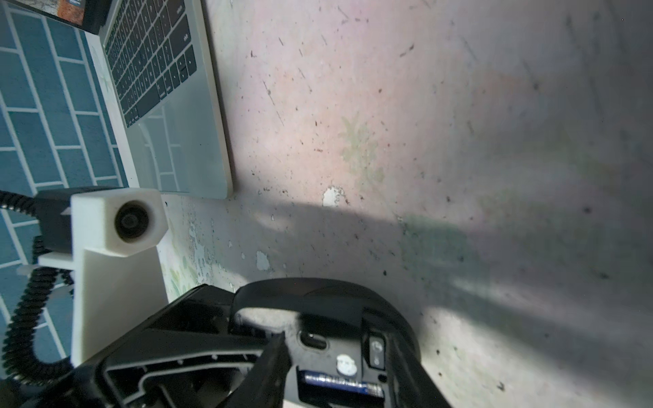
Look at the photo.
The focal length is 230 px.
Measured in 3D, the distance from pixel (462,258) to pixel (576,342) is 4.0 cm.
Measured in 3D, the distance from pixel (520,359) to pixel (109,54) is 50.4 cm.
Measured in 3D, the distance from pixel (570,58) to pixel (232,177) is 20.0 cm.
